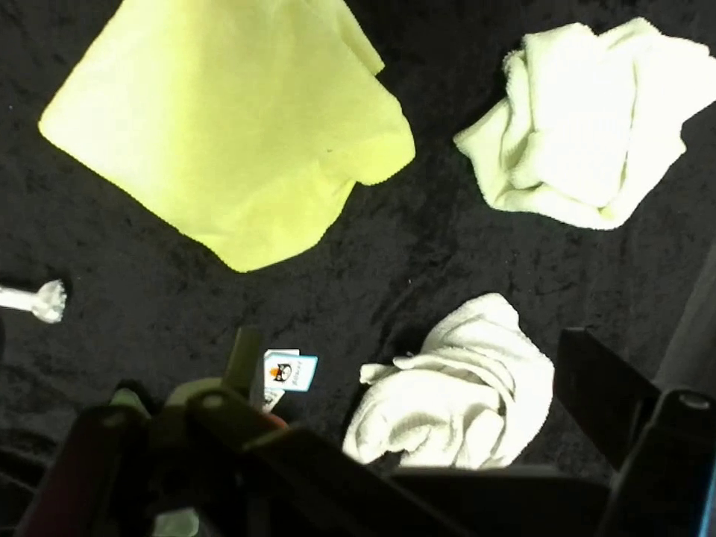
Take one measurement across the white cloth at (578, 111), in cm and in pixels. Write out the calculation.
Real span ≈ 13.0 cm
Opposite edges: (504, 59), (664, 173)
Span in the image = sqrt((664 - 504)^2 + (173 - 59)^2) = 196 px
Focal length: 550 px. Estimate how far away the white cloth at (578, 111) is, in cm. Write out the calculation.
Depth = focal length * real span / span in the image = 550 * 13.0 / 196 = 36.5 cm
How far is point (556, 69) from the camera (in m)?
0.344
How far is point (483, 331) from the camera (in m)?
0.432
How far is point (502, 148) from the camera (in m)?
0.377
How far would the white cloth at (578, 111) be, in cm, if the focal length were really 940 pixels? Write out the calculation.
Depth = focal length * real span / span in the image = 940 * 13.0 / 196 = 62.3 cm
